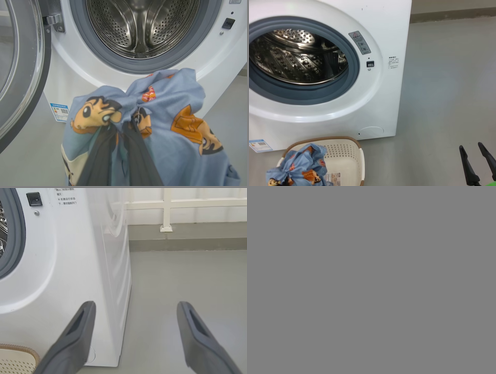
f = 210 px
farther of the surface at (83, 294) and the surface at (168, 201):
The surface at (168, 201)
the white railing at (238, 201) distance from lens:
98.9 centimetres
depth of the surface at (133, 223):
117.2 centimetres
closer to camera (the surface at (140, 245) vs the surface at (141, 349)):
The surface at (141, 349)
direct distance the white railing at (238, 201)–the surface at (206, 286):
51.2 centimetres
